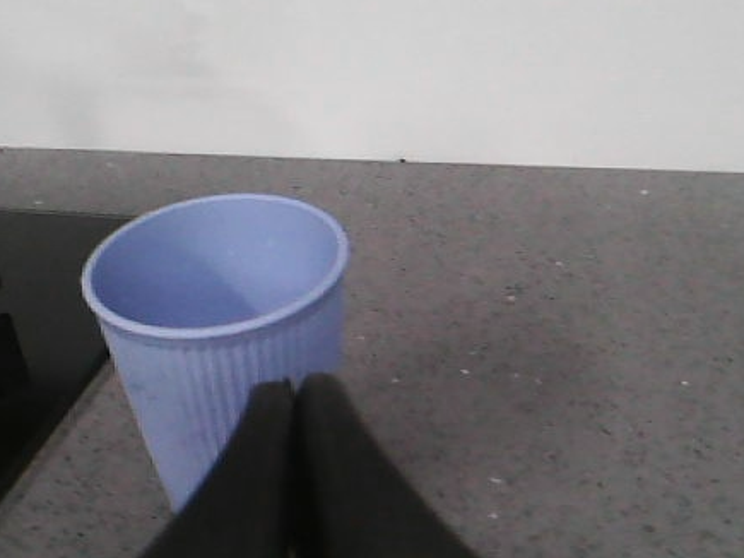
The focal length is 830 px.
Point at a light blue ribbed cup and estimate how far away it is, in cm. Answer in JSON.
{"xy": [214, 295], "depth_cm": 30.7}
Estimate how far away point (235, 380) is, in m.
0.24
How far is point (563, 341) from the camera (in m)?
0.38
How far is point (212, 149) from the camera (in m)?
0.59
